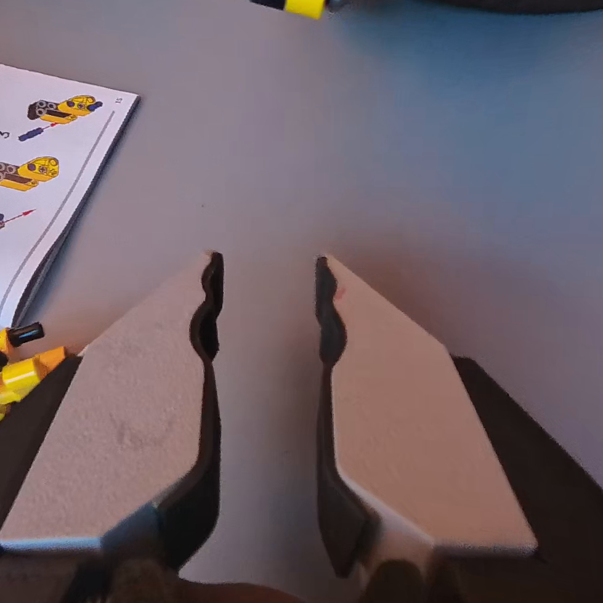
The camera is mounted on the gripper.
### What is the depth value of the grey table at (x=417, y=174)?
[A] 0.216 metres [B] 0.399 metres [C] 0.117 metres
[A] 0.216 metres

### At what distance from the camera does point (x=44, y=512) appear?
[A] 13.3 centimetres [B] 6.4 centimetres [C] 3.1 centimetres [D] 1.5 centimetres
[B] 6.4 centimetres

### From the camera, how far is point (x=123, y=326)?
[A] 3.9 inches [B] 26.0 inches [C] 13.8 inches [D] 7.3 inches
[A] 3.9 inches

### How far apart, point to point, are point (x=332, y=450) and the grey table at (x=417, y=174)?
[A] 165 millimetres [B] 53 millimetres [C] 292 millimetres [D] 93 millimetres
[A] 165 millimetres

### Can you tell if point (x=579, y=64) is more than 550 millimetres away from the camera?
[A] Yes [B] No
[B] No

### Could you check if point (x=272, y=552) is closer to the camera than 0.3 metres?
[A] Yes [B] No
[A] Yes

